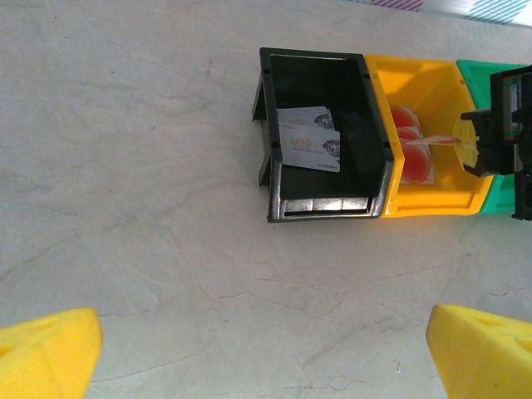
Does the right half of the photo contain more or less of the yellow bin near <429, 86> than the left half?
More.

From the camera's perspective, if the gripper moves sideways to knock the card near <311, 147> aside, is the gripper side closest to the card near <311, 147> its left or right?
Right.

